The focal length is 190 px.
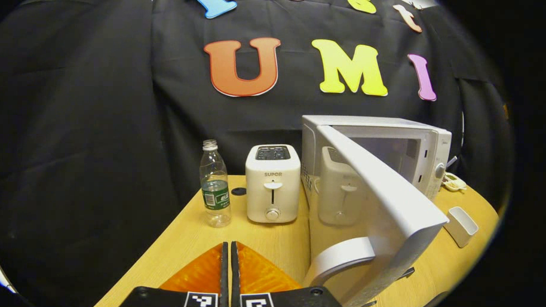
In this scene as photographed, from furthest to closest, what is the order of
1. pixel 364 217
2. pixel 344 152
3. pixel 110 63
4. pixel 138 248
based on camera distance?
1. pixel 138 248
2. pixel 110 63
3. pixel 344 152
4. pixel 364 217

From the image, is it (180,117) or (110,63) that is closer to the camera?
(110,63)

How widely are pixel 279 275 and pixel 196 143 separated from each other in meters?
0.735

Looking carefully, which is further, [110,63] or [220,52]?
[220,52]

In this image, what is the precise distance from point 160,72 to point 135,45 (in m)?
0.192

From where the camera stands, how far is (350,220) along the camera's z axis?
14.0cm

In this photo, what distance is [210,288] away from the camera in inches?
2.76

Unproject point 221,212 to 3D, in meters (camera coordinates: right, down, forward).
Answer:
(-0.107, 0.147, 0.385)

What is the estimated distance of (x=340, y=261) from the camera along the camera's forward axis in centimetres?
8.6

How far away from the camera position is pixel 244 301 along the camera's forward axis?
0.189 feet

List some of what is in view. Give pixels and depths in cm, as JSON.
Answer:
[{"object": "door handle", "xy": [342, 257], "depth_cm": 8.8}]

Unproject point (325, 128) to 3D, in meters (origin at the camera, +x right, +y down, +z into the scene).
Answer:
(0.094, -0.050, 0.330)

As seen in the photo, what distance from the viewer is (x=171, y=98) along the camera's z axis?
25.96 inches

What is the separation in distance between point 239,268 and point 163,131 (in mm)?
763

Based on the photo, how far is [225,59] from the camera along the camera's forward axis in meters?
0.666

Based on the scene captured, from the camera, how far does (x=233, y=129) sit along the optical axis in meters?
0.726

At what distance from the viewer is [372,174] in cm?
12.6

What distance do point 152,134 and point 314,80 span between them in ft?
2.299
